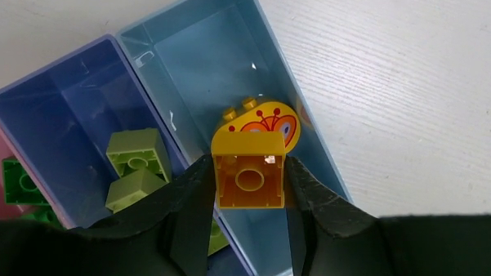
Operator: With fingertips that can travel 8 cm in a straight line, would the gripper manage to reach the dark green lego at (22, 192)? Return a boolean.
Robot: False
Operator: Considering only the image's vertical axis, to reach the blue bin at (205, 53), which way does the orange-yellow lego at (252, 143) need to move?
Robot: Up
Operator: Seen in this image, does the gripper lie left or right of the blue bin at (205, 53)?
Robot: Right
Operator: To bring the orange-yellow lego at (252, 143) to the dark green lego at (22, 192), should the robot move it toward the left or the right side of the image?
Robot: Left
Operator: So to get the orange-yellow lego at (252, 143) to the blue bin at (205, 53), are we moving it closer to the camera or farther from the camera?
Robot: Farther
